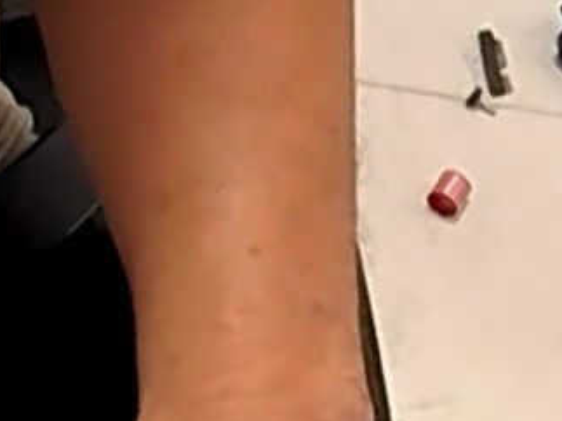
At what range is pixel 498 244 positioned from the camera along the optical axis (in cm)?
117.5

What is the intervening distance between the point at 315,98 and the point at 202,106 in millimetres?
35

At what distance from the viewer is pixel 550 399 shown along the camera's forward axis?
42.98 inches

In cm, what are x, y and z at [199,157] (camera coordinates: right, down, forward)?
(-2.1, -1.4, 34.5)

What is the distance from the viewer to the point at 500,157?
1223 mm

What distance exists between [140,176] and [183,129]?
0.058ft

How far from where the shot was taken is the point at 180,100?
0.351 meters

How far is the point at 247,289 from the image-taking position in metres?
0.326

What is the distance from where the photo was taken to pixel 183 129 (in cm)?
34.8

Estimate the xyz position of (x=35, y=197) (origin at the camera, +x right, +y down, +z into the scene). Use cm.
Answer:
(-9.6, -0.5, 52.6)

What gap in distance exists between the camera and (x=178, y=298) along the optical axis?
33.4 centimetres

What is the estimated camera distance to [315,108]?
0.362 meters

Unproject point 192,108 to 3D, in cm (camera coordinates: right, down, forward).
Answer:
(-2.3, -2.7, 34.9)

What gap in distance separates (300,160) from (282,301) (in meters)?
0.044

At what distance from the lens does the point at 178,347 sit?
12.87 inches

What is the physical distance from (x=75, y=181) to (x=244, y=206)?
8.44 inches

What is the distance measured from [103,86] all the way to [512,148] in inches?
35.72

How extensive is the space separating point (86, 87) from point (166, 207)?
46mm
